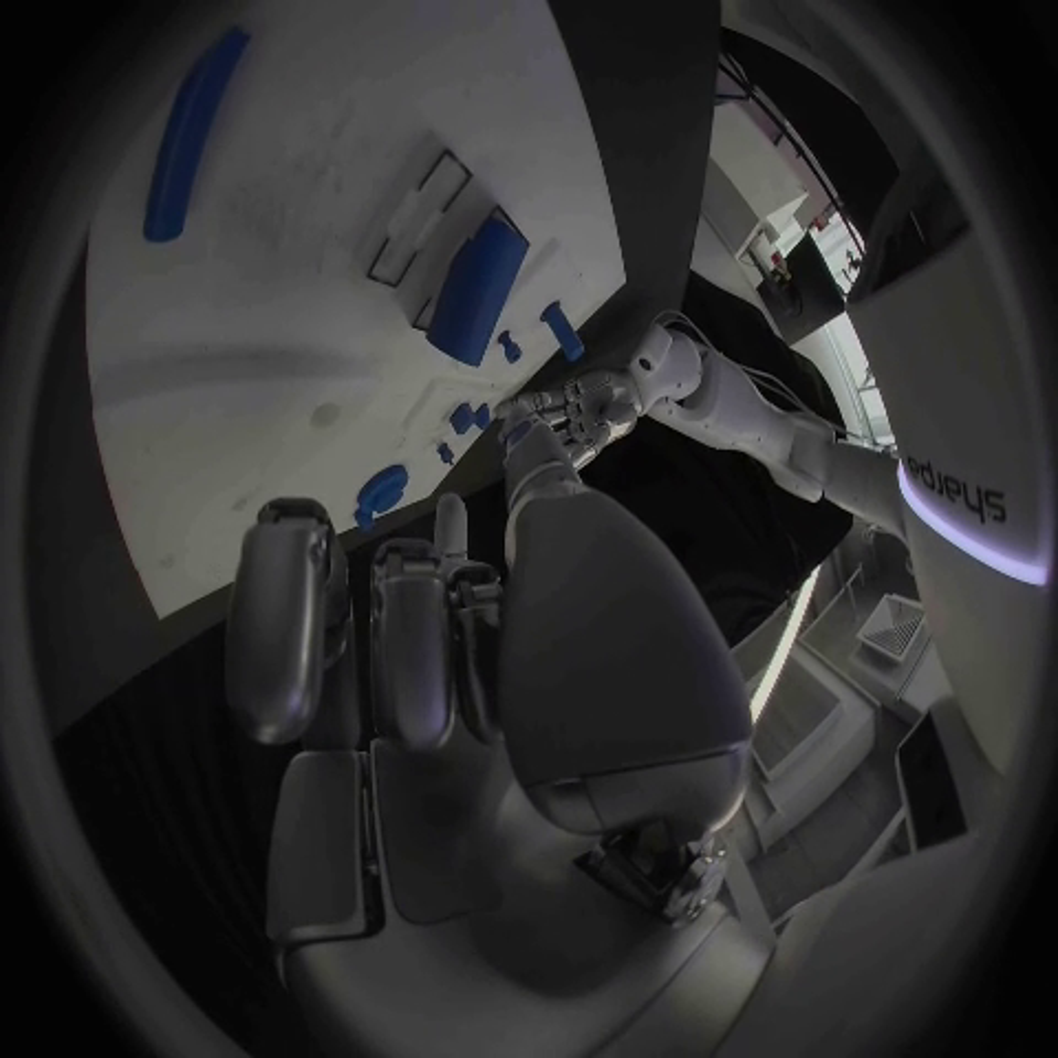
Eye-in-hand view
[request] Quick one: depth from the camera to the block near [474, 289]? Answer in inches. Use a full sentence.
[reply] Along the camera's viewing axis, the block near [474, 289] is 4.9 inches out.
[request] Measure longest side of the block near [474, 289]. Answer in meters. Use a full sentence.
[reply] The estimate for the length of the block near [474, 289] is 0.065 meters.
